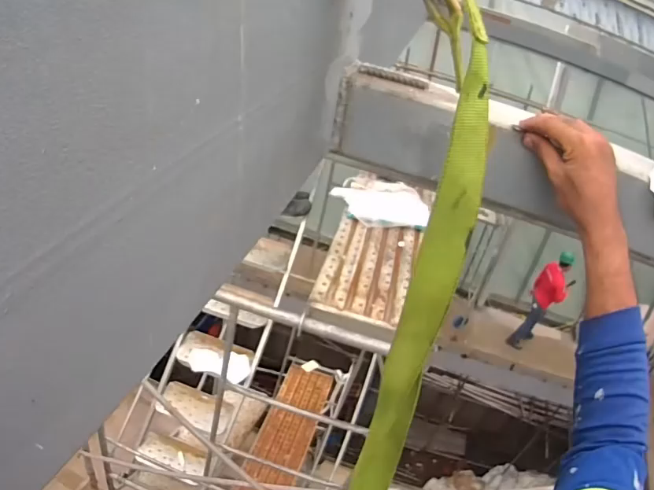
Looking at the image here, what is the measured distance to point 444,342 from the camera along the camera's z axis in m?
6.17

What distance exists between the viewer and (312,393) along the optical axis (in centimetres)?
365.6

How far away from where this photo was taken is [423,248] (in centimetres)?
42.9

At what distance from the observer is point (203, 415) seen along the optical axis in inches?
99.23

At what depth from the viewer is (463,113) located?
0.36 m

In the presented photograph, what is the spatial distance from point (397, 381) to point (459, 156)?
0.776 ft

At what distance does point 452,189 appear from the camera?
39.5cm

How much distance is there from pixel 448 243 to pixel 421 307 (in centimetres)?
7.0

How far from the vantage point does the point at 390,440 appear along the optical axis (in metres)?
0.53

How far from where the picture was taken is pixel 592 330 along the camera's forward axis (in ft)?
1.41

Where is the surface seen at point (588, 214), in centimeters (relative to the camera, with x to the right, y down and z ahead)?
(26.2, -2.2, 42.8)

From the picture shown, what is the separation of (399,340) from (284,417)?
3.31 metres

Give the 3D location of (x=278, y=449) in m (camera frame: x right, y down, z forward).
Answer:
(-0.275, 1.467, 3.266)

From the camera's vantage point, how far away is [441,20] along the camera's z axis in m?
0.39

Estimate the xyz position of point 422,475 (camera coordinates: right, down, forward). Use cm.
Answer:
(199.1, 424.0, 824.3)
